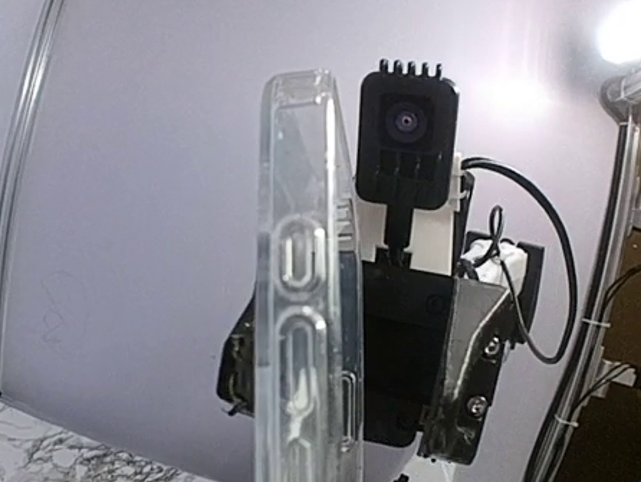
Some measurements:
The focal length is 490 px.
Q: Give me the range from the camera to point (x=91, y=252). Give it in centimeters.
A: The depth is 75.9 centimeters.
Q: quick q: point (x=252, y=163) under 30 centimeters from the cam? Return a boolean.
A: False
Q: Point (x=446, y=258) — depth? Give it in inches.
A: About 9.9 inches from the camera.
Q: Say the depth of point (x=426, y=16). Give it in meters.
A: Around 0.711 meters.
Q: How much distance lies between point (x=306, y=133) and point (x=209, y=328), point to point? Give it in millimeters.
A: The distance is about 701 millimeters.
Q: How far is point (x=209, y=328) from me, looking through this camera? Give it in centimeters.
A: The camera is 74.2 centimeters from point (x=209, y=328).
